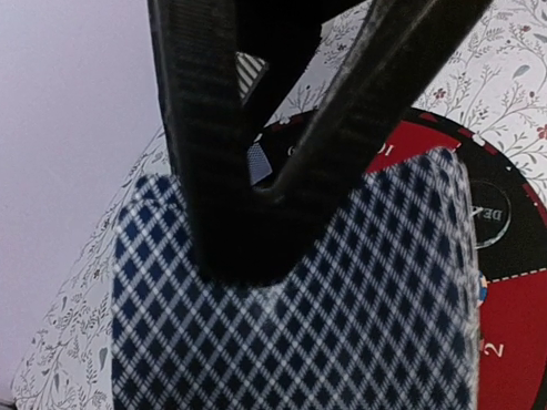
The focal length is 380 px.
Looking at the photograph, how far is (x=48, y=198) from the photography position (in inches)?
20.86

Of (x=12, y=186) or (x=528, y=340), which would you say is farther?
(x=12, y=186)

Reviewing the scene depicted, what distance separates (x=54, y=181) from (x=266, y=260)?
0.585m

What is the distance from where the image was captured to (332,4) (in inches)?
4.53

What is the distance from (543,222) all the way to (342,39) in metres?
0.375

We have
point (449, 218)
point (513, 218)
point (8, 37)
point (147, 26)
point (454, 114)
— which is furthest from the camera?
point (147, 26)

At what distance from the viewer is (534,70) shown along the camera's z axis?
30.7 centimetres

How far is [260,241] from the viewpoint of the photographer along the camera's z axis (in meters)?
0.061

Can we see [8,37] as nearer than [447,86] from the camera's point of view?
No

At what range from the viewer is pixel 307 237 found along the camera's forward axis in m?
0.063

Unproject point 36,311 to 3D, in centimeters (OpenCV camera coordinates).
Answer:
(-40.2, 19.0, 54.4)

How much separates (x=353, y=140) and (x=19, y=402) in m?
0.697

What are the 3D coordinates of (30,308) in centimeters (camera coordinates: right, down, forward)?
(-40.8, 18.3, 53.6)

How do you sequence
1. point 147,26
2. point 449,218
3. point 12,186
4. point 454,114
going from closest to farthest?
point 449,218, point 454,114, point 12,186, point 147,26

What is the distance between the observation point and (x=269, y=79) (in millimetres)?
125

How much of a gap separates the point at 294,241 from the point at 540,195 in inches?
11.38

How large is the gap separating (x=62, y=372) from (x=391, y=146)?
529mm

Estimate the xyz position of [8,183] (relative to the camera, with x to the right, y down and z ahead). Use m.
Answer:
(-0.401, -0.026, 0.476)

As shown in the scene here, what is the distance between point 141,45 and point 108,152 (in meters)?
0.192

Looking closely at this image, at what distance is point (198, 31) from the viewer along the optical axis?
0.047m

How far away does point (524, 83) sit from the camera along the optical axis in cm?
30.8

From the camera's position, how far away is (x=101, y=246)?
558 millimetres

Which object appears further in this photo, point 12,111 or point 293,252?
point 12,111
